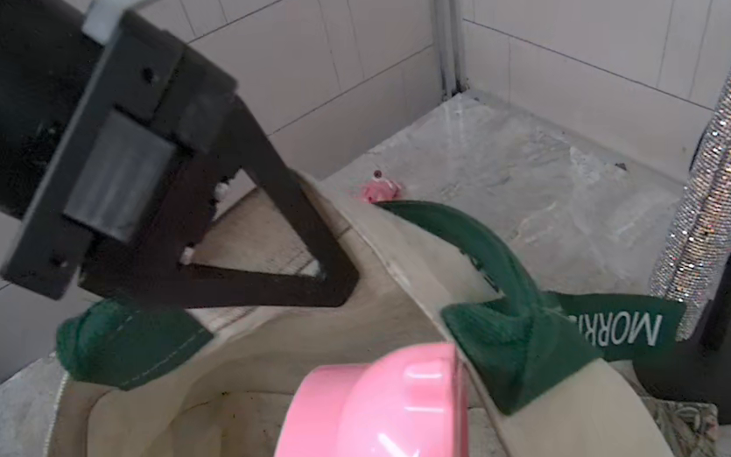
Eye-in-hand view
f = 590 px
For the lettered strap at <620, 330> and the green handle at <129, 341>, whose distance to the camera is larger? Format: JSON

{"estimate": "lettered strap"}

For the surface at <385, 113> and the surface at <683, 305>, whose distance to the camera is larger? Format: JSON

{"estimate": "surface at <385, 113>"}

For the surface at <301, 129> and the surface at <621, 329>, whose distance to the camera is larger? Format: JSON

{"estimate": "surface at <301, 129>"}

